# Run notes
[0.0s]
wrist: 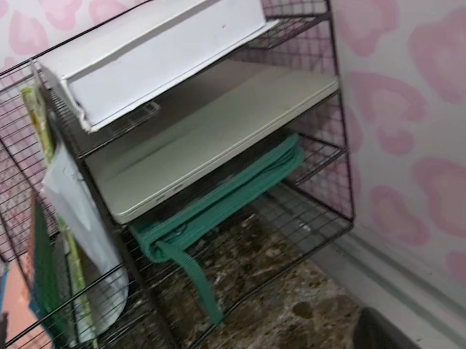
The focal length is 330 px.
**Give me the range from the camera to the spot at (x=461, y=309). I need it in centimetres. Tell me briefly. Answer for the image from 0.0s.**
It's roughly 31.4 centimeters from the lens.

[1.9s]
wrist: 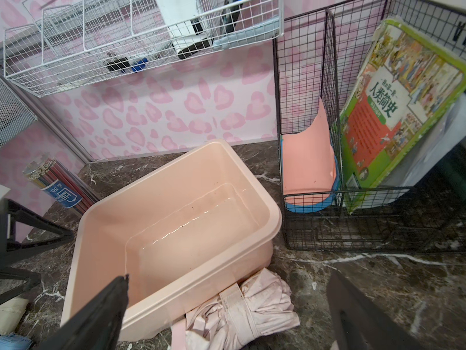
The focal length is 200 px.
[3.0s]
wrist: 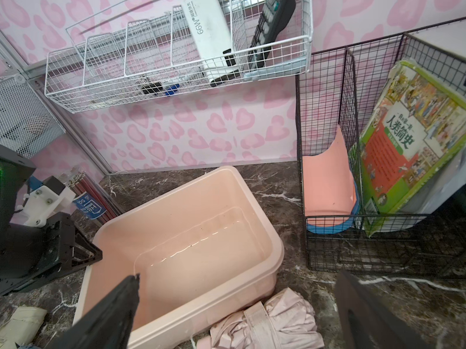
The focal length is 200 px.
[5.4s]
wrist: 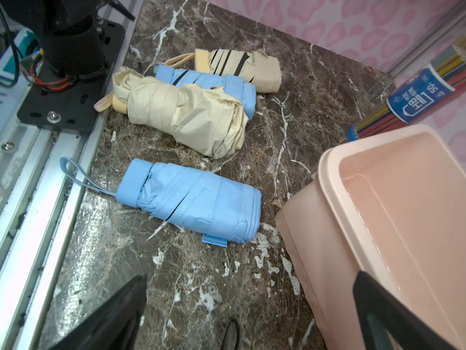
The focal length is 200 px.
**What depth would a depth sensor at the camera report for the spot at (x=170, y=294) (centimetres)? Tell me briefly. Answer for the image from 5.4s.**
It's roughly 21.7 centimeters from the lens.

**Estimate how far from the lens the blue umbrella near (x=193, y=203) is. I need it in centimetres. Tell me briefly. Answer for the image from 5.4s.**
22.3 centimeters, roughly.

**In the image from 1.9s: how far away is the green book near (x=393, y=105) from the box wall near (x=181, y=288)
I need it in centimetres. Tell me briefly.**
The distance is about 35.9 centimeters.

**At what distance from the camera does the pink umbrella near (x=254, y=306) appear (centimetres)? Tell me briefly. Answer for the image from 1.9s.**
Roughly 26.6 centimeters.

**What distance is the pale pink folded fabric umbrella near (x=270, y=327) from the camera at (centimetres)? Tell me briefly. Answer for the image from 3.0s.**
Somewhere near 27.3 centimeters.

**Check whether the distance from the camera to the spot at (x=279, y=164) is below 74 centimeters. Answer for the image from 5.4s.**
yep

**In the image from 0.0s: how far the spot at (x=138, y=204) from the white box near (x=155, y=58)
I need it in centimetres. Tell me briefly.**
The distance is about 9.9 centimeters.

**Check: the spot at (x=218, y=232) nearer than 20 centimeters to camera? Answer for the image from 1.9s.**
nope

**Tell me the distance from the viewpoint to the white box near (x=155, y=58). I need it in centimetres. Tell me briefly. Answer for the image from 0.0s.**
22.7 centimeters, roughly.

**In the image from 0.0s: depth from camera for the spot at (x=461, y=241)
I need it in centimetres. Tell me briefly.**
The spot at (x=461, y=241) sits about 33.0 centimeters away.

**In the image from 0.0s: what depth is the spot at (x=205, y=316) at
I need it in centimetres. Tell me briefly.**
33.7 centimeters, roughly.

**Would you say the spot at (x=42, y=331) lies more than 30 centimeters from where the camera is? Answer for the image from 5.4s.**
nope

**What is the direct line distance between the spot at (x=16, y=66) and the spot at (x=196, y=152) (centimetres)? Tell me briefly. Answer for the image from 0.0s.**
Best guess: 33.3 centimeters.

